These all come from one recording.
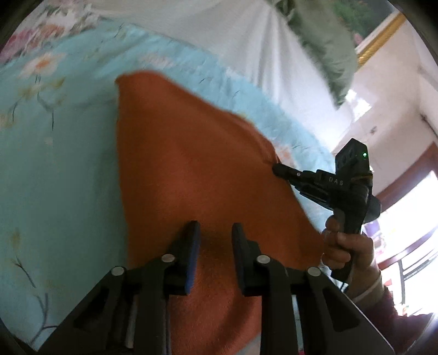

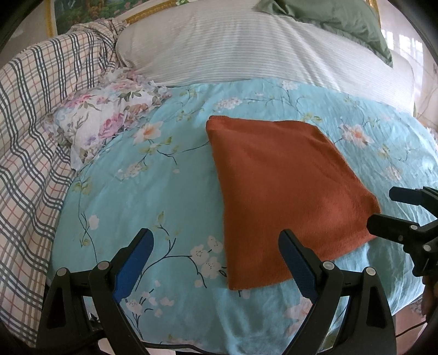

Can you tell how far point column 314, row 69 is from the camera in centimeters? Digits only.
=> 42.8
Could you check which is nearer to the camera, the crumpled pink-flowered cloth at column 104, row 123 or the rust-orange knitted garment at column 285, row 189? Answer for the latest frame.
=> rust-orange knitted garment
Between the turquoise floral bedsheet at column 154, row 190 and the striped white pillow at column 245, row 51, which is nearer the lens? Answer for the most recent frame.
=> turquoise floral bedsheet
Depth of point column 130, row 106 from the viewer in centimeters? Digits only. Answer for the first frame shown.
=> 13.5
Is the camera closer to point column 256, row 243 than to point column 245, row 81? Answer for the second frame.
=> yes
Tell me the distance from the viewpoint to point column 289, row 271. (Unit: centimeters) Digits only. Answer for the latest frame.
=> 15.4
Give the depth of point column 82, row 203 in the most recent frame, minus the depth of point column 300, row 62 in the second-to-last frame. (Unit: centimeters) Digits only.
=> -12.4
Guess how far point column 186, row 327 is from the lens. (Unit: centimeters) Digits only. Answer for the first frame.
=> 7.6
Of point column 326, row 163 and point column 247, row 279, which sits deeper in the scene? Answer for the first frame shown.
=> point column 326, row 163
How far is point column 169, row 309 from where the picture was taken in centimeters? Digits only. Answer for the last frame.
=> 15.7
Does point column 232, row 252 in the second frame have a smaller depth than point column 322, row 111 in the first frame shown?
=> yes
